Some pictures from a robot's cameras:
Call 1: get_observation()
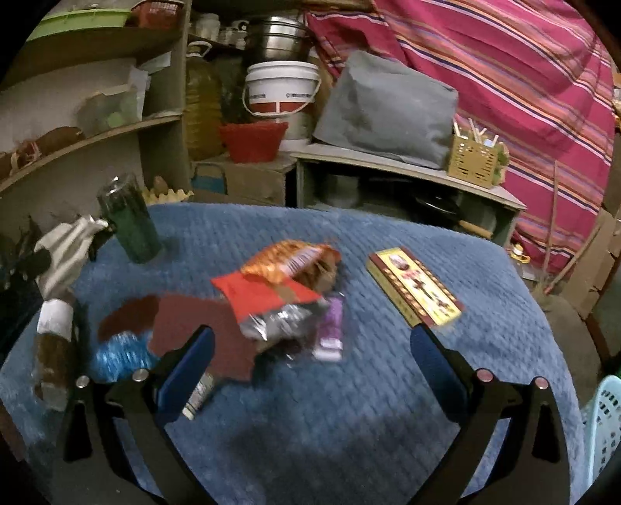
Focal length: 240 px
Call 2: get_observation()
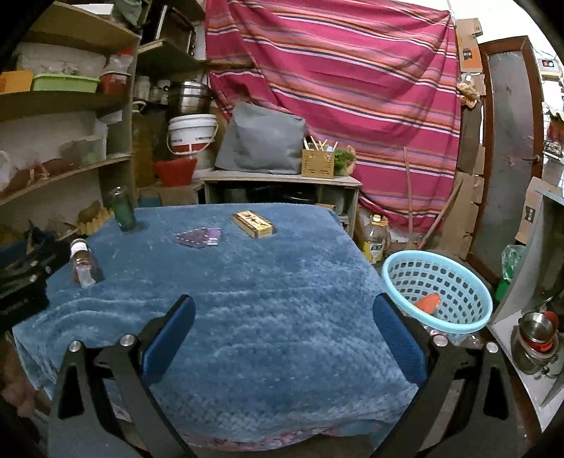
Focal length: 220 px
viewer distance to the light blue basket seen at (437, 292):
409mm.
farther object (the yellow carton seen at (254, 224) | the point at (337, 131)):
The point at (337, 131).
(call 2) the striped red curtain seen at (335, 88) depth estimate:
1107mm.
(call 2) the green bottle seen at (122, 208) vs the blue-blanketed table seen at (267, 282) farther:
The green bottle.
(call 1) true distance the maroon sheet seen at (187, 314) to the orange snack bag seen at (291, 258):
92mm.
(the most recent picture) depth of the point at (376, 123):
1186mm.
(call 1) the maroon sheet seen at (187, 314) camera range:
160mm.
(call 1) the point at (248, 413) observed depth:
143mm.
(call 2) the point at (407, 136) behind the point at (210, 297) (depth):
945mm.
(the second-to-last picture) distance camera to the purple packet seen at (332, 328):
204mm.
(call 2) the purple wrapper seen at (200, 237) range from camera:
467mm.
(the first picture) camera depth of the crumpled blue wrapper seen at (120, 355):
124mm.
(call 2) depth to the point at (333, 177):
1027mm.
